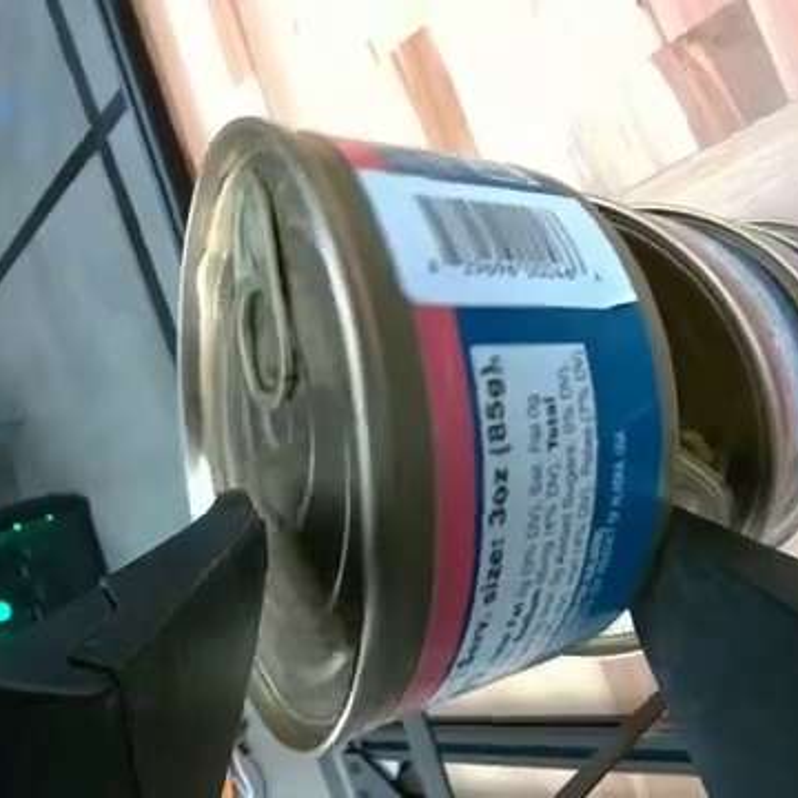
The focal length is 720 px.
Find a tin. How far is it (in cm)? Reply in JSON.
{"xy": [428, 377], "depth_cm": 7.6}
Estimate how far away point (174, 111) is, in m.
0.527
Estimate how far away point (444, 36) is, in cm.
36.6
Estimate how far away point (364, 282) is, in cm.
7.5
